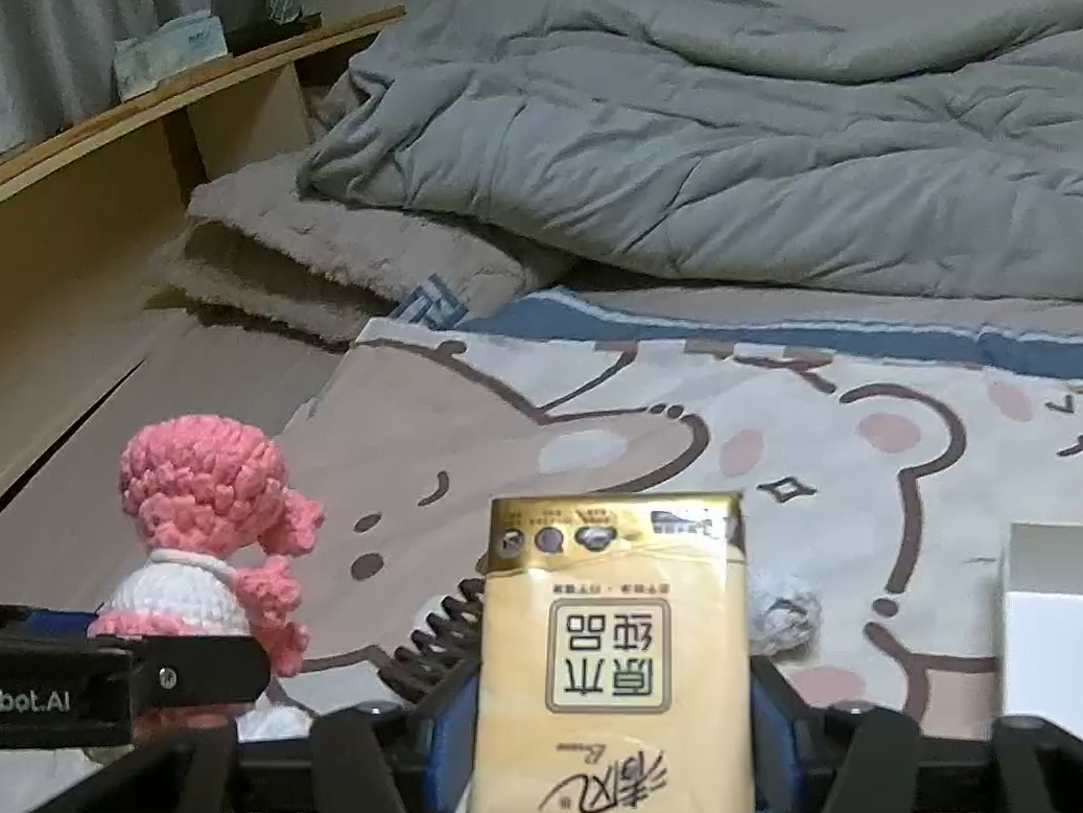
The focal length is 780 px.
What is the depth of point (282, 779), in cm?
8.4
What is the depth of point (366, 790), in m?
0.07
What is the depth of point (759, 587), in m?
0.38
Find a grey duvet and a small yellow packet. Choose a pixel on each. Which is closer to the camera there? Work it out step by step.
Grey duvet: at (1064, 149), depth ~ 69.3 cm
Small yellow packet: at (612, 721), depth ~ 12.1 cm
Depths: 12.1 < 69.3
Answer: small yellow packet
